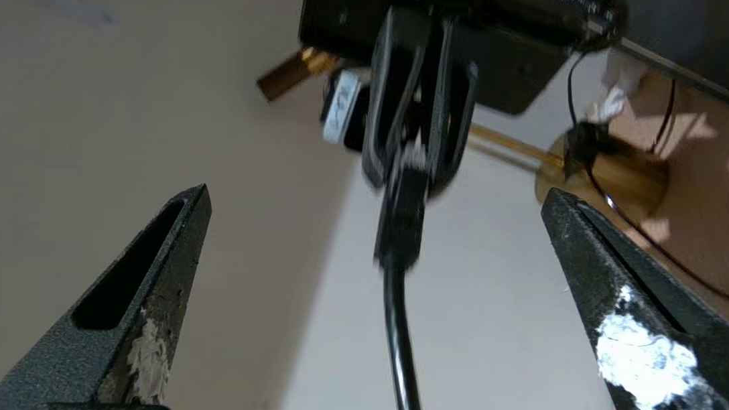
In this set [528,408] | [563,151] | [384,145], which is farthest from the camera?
[563,151]

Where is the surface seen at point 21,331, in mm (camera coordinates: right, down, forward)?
(-278, 102, 329)

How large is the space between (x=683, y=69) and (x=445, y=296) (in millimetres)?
354

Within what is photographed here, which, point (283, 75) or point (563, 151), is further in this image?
point (563, 151)

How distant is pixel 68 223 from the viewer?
0.381m

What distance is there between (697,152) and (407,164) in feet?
1.840

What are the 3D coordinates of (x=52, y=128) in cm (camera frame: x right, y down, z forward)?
(-31.3, -7.7, 41.6)

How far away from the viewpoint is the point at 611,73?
0.722 meters

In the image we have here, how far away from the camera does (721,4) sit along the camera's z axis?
0.454 metres

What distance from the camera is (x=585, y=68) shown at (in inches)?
29.30

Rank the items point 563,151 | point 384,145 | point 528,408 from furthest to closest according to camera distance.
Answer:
1. point 563,151
2. point 528,408
3. point 384,145

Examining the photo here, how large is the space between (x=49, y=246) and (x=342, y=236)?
28.1 centimetres

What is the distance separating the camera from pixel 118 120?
446mm

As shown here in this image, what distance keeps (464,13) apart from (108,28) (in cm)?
48.6

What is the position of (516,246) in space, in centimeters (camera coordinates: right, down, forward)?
(19.7, 5.5, 58.0)

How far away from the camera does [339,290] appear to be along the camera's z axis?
454 mm

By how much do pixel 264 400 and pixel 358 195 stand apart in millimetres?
248

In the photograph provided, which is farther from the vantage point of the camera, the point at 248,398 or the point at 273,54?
the point at 273,54

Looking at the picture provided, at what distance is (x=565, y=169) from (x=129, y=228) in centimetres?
52.6

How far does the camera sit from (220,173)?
0.464 m

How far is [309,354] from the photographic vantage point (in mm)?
411

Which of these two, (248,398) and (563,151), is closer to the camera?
(248,398)

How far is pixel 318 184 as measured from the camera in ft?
1.662
